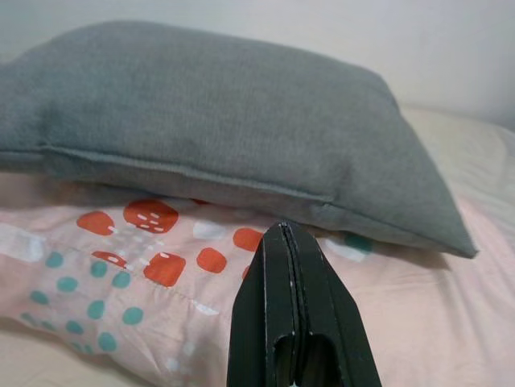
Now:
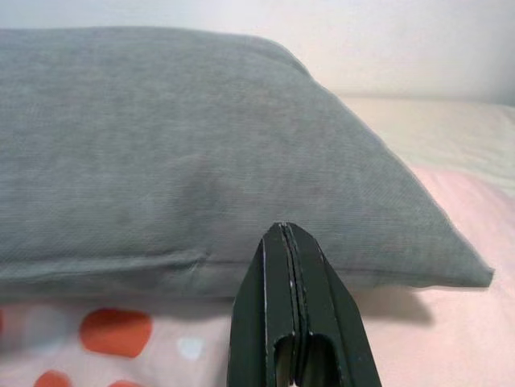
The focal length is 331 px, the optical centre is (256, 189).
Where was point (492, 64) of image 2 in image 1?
[496, 87]
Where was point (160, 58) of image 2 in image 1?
[229, 90]
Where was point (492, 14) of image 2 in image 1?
[500, 42]
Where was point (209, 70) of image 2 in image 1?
[263, 102]
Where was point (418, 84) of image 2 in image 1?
[425, 99]
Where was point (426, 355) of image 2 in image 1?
[388, 309]
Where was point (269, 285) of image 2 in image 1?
on the gripper
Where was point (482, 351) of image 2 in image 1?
[425, 311]
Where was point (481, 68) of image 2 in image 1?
[485, 91]
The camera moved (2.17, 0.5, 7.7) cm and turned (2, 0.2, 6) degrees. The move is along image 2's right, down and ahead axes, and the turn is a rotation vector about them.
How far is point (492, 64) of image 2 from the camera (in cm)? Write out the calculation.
Match in image 1: (496, 87)
Lens distortion: small
Corrected for the turn = (496, 87) rotated by (-2, -0.2, -6) degrees = (480, 76)
Disparity in x = 480 − 492 = -12 px
Pixels from centre = 480 − 256 = 224 px
Depth = (focal length × move right − pixels from centre × move ahead) / disparity = (331 × 2.17 − 224 × 7.7) / (-12) = (718.27 − 1724.8) / (-12) = -1006.53 / (-12) = 83.9 cm
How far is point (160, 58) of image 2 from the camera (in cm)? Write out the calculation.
Match in image 1: (229, 90)
Lens distortion: small
Corrected for the turn = (229, 90) rotated by (-2, -0.2, -6) degrees = (219, 106)
Disparity in x = 219 − 160 = 59 px
Pixels from centre = 219 − 256 = -37 px
Depth = (focal length × move right − pixels from centre × move ahead) / disparity = (331 × 2.17 − (-37) × 7.7) / 59 = (718.27 − (-284.9)) / 59 = 1003.17 / 59 = 17.0 cm
